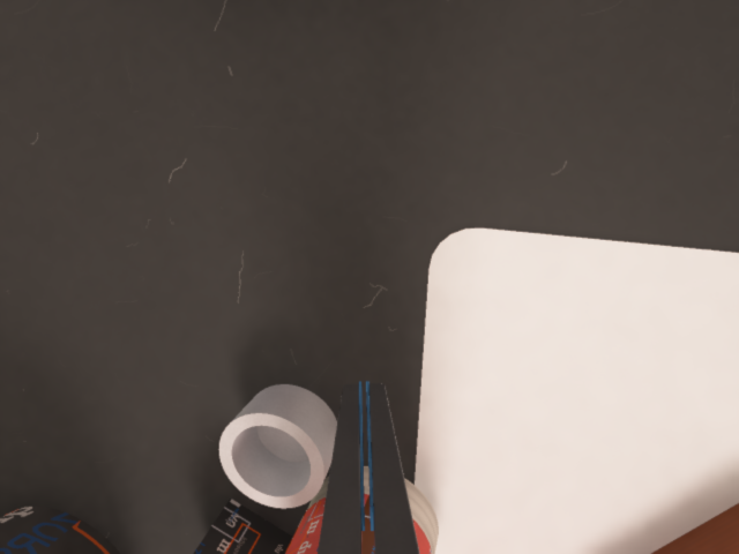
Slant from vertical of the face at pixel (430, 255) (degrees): 84 deg
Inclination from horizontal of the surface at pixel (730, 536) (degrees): 90 deg
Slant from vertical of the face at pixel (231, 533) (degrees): 0 deg
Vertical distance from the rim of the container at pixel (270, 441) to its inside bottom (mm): 19 millimeters
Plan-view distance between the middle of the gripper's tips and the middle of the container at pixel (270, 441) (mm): 72 millimeters
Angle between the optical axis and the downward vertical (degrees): 25 deg
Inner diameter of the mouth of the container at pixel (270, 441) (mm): 29 millimeters
